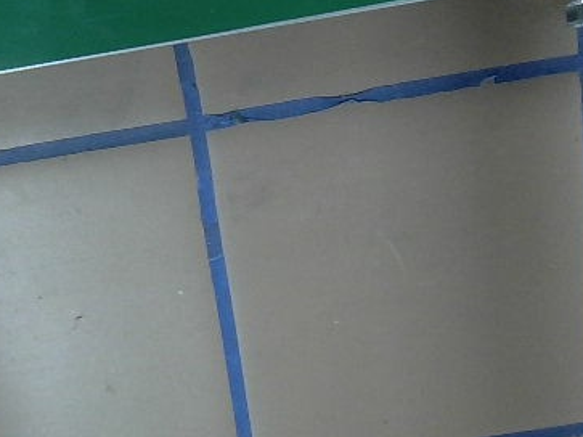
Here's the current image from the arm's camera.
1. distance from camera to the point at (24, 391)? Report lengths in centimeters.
47.4 centimeters, roughly.
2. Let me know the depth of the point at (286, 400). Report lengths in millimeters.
I'd estimate 493 millimeters.
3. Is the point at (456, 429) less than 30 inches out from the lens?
yes
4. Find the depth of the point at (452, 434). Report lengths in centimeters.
Its depth is about 50.9 centimeters.
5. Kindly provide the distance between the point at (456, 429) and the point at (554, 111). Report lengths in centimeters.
roughly 21.5 centimeters
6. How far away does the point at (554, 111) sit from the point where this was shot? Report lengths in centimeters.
Somewhere near 46.9 centimeters.
